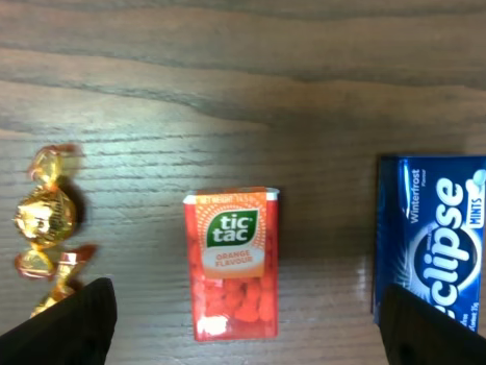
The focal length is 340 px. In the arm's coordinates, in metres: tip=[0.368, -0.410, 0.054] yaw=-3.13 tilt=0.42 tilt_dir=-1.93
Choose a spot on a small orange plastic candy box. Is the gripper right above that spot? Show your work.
Small orange plastic candy box: at (230, 214)
Spot straight below the gripper: (230, 257)
Error right in the picture: about 0.000 m
Error up in the picture: about 0.018 m
Picture right, in the arm's axes = (cos(yaw), sin(yaw)) = (cos(-3.13), sin(-3.13)) = (-1.000, -0.012)
Picture up, in the arm's axes = (-sin(yaw), cos(yaw)) = (0.012, -1.000)
Move = error right * picture right + error up * picture up = 0.000 * (-1.000, -0.012) + 0.018 * (0.012, -1.000) = (0.000, -0.018) m
Target = tip + move = (0.368, -0.410) + (0.000, -0.018) = (0.368, -0.428) m
Length of the move = sqrt(0.000^2 + (-0.018)^2) = 0.018 m
Lined up (within 0.02 m)? 0.018 < 0.02, so yes
